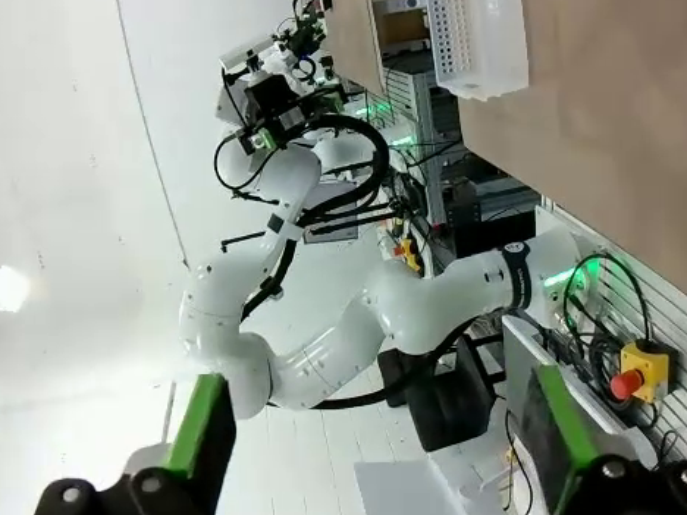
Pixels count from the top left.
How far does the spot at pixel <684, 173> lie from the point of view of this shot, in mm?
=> Around 432 millimetres
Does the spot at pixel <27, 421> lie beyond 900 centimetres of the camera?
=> No
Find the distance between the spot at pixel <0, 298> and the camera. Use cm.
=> Around 353.3 centimetres
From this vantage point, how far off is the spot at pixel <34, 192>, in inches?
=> Around 168.2 inches
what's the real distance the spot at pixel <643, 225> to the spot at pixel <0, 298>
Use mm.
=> Around 4262 millimetres
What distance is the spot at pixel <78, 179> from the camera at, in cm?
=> Around 433.3 centimetres
